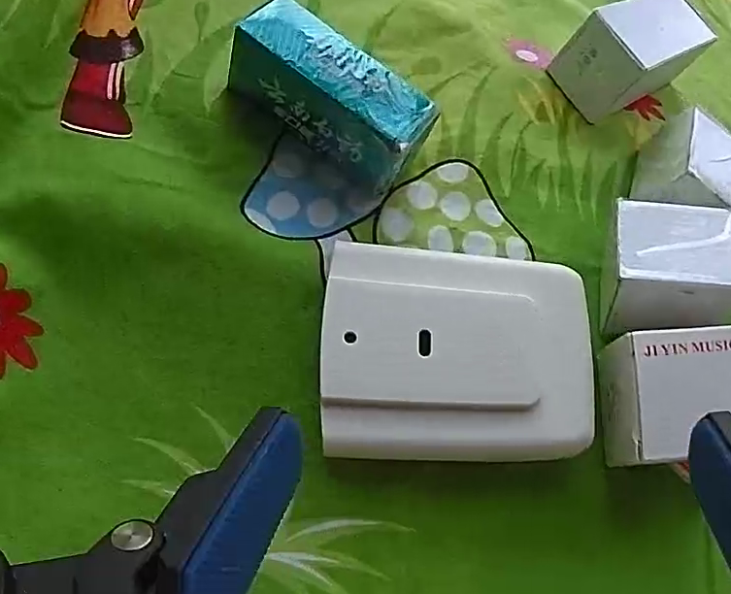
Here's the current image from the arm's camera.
Input: Depth to the surface at 595,310, please. Roughly is fine.
Output: 0.21 m
Input: Depth of the surface at 565,71 from the viewer? Roughly is fine.
Output: 0.24 m
Input: How far from the surface at 355,492 is the surface at 281,109? Roughly is fine.
Output: 0.12 m
Input: which of the surface at 559,121 and the surface at 304,131 does the camera see from farther away
Output: the surface at 559,121
Input: In this picture, how far from the camera is the surface at 355,492? Roughly is fine.
Output: 0.17 m
Input: The surface at 582,584 — depth? Roughly is fine.
Output: 0.17 m
